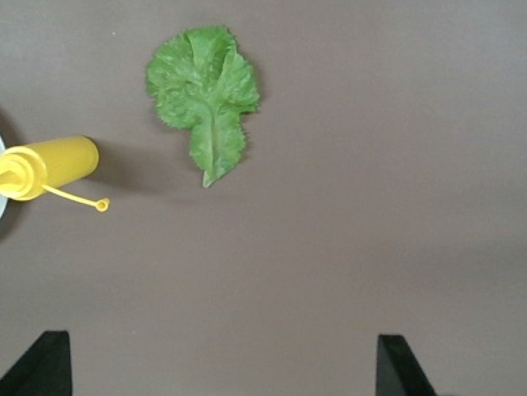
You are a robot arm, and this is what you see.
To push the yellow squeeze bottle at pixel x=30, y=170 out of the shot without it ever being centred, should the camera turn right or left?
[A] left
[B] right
[B]
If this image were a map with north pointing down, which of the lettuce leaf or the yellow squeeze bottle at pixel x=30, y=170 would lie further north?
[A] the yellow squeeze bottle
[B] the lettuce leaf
[A]
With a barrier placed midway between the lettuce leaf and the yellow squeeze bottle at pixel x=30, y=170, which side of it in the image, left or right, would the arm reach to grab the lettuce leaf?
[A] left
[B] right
[B]
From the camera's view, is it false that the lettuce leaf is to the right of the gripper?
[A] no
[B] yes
[B]
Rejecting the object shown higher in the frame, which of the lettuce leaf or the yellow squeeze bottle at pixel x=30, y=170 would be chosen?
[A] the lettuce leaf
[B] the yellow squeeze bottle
[B]
